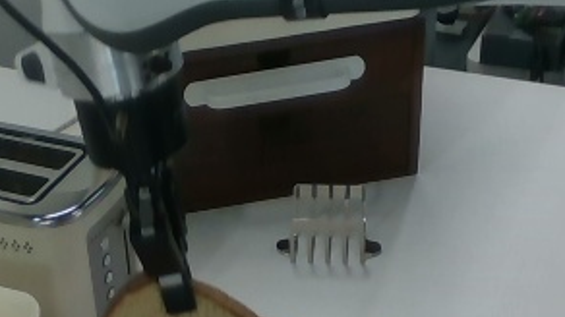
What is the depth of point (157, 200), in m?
0.805
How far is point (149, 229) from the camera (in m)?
0.792
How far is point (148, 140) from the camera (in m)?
0.794
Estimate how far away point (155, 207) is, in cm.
80.9
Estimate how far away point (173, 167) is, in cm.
85.0
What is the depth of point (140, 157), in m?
0.798
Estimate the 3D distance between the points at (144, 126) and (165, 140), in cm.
1.9
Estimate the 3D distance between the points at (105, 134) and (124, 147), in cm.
1.6
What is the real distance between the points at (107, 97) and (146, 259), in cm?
11.6
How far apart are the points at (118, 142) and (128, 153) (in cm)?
1.0
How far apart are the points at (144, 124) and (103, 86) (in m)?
0.040
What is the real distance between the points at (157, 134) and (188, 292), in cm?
13.5
